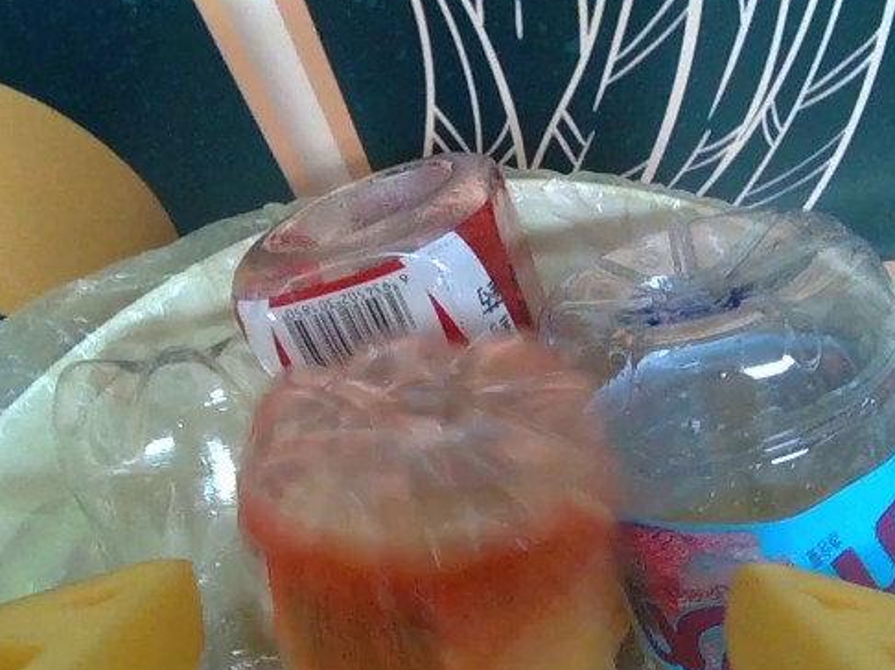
Suppose two copies of the blue-labelled bottle @ <789, 457> slid sideways at the same speed in opposite directions. Which way, left or right, is the one that exits the photo last going?
A) right B) left
B)
Suppose the picture is spun 180°: on which side of the red-labelled bottle @ <385, 280> does the blue-labelled bottle @ <789, 457> land, right or left?
A) right B) left
B)
